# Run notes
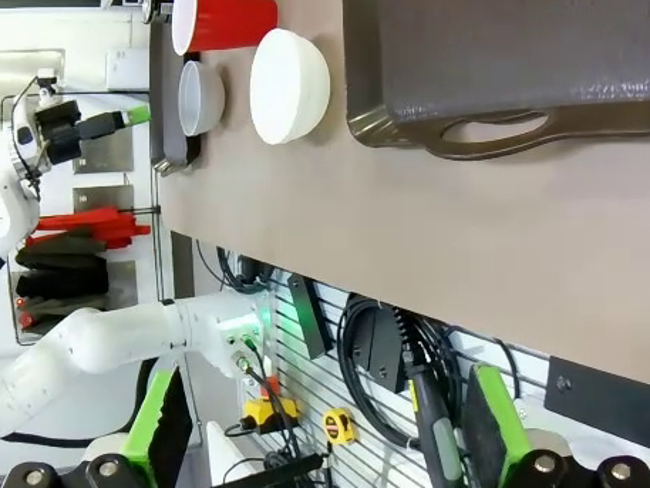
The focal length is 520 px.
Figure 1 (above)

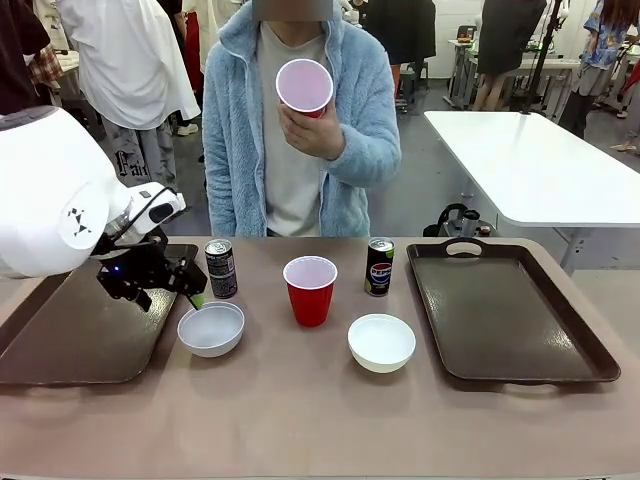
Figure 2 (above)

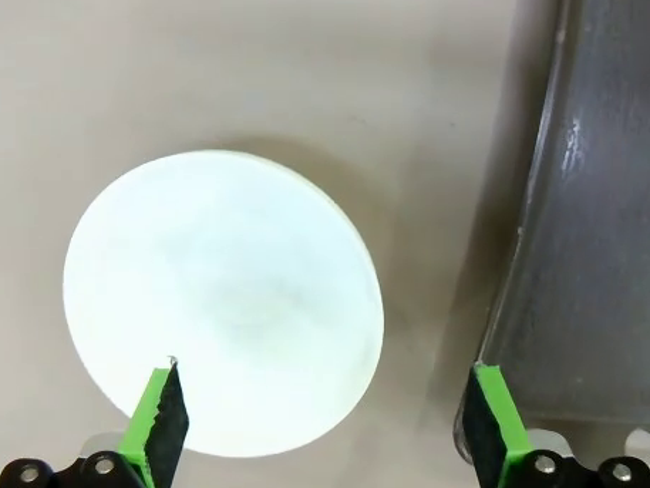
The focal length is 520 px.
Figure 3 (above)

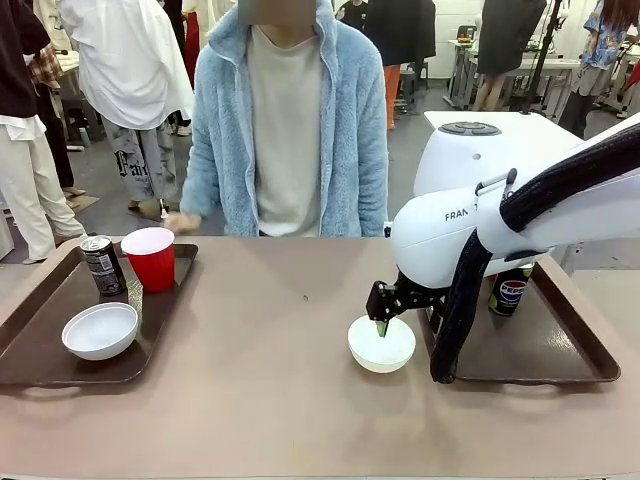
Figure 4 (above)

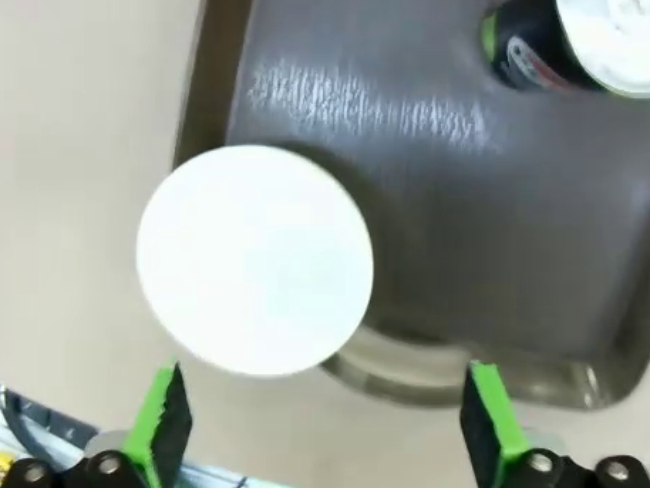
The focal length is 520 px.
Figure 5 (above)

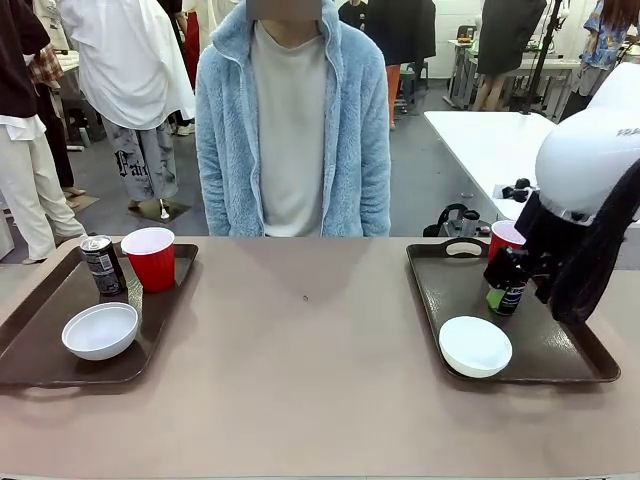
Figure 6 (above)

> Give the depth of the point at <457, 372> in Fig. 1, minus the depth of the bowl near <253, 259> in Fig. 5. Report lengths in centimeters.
34.1 centimetres
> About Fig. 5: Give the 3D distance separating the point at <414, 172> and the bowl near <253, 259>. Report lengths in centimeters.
9.5 centimetres
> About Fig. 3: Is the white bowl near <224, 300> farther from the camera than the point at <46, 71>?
no
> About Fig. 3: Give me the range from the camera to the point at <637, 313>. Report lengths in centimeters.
20.1 centimetres
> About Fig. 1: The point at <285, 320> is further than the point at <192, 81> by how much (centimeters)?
25.9 centimetres
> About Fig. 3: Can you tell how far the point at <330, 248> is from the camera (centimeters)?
15.5 centimetres
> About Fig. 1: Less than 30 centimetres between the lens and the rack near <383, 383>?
no
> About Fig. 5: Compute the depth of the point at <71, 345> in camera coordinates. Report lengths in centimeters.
33.2 centimetres
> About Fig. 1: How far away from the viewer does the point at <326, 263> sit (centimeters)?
52.9 centimetres
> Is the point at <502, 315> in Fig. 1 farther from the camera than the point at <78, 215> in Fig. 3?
yes
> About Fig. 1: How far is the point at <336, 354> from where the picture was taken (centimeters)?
80.4 centimetres
